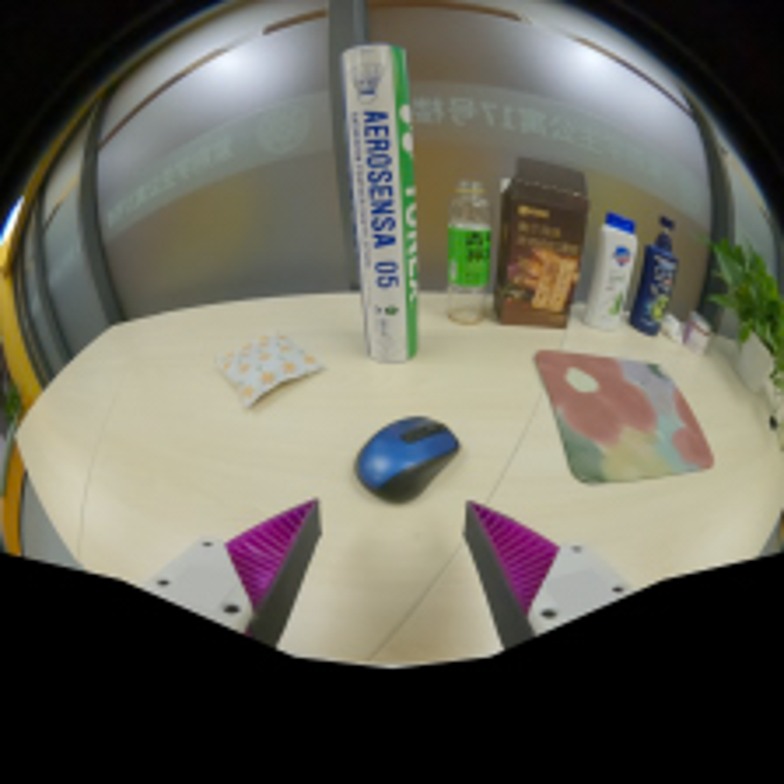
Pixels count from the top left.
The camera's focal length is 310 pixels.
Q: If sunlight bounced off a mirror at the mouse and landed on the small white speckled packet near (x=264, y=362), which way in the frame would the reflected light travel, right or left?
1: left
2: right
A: 1
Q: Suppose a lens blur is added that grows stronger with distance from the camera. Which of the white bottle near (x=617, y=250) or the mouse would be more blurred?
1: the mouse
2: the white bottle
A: 2
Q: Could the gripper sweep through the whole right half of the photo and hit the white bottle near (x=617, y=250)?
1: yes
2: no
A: 1
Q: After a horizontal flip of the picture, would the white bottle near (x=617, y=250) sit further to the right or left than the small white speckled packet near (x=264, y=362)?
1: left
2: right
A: 1
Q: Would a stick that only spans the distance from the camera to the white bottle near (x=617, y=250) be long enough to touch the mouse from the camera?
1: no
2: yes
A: 2
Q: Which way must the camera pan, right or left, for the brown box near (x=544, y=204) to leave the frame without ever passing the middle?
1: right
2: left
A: 2
